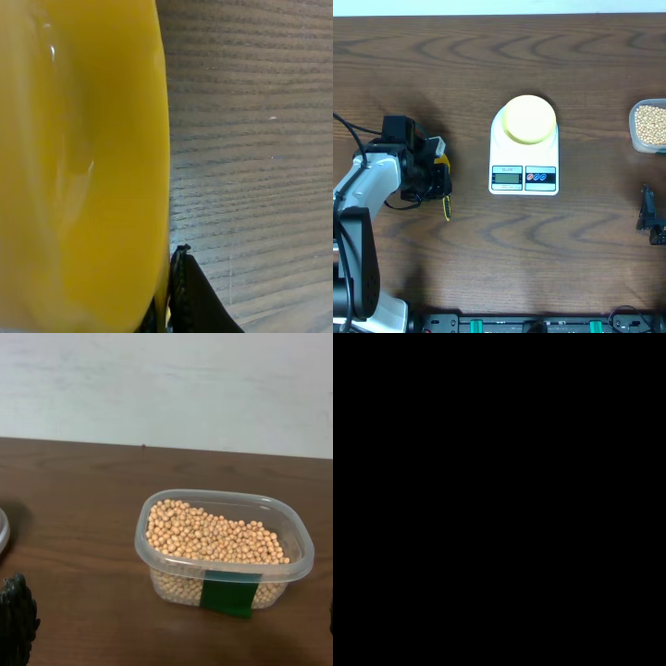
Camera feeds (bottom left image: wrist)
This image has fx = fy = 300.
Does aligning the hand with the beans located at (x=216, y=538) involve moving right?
Yes
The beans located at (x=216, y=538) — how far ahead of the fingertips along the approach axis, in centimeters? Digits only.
17.4
